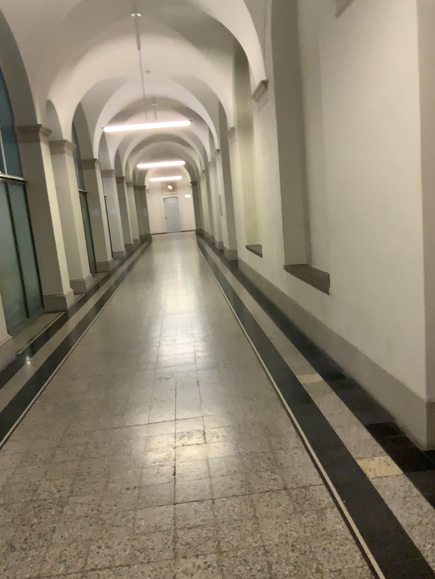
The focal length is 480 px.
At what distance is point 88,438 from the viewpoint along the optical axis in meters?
3.32

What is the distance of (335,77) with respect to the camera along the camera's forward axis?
3658mm

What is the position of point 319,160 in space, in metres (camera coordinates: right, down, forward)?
(0.92, -1.10, 4.31)

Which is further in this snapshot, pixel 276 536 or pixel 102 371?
pixel 102 371

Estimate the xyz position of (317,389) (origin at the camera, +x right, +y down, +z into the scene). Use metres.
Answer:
(0.80, 0.84, 3.79)

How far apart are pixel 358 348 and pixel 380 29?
2.25m

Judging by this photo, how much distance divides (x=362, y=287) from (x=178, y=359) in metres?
2.07

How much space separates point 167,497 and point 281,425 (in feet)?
3.32

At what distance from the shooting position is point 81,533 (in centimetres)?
234

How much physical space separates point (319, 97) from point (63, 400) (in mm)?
3391

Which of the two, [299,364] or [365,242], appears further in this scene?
[299,364]

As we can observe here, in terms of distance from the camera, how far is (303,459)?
2809 mm

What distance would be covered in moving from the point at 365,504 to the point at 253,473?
632 millimetres

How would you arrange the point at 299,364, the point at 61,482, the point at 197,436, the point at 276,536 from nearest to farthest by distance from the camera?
1. the point at 276,536
2. the point at 61,482
3. the point at 197,436
4. the point at 299,364

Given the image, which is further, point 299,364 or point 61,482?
point 299,364

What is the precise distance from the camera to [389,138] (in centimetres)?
284

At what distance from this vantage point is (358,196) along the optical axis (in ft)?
11.3

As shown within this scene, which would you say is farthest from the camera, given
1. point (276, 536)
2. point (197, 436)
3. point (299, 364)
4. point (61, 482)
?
point (299, 364)

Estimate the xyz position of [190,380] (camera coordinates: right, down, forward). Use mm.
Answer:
(-233, 863, 4270)

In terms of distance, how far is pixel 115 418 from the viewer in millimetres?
3615

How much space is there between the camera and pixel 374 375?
3.57 meters

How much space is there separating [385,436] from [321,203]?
2.17m

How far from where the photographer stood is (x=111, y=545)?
224 centimetres
